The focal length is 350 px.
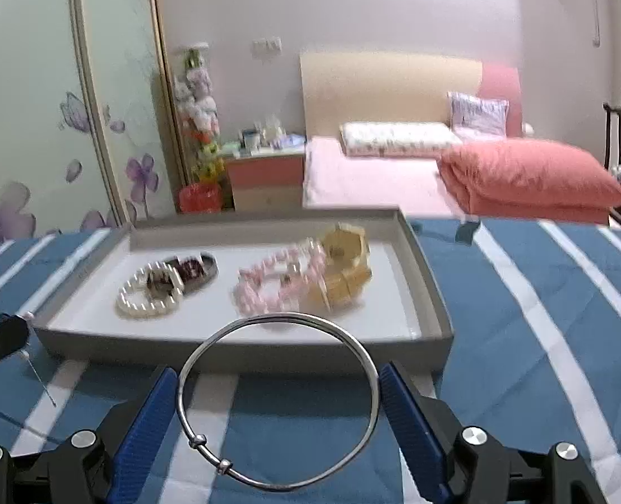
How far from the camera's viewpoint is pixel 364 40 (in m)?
1.873

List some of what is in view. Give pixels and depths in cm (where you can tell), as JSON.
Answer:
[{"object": "silver bangle", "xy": [277, 401]}, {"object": "striped tabletop", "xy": [532, 363], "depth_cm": 21.0}]

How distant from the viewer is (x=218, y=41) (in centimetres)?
188.4

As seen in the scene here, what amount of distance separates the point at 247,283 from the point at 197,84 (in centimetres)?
196.5

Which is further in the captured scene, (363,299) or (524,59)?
(524,59)

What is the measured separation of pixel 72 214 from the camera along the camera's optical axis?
1188 mm

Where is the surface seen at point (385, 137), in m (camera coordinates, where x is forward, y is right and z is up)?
(1.762, 0.407, 0.616)

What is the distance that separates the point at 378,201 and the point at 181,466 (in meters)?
1.197

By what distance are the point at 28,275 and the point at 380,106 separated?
2072 mm

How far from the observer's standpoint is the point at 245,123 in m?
2.158

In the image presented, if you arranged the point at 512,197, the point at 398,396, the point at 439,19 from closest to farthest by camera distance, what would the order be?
the point at 398,396
the point at 512,197
the point at 439,19

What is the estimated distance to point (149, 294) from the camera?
0.309 m

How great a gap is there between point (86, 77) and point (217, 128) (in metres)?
0.966

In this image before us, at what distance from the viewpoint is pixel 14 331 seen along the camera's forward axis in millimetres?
125

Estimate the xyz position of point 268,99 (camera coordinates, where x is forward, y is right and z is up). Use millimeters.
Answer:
(2080, -255, 990)

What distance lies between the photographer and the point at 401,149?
1717mm

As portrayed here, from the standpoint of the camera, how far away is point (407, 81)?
192.4cm

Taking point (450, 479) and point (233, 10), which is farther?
point (233, 10)
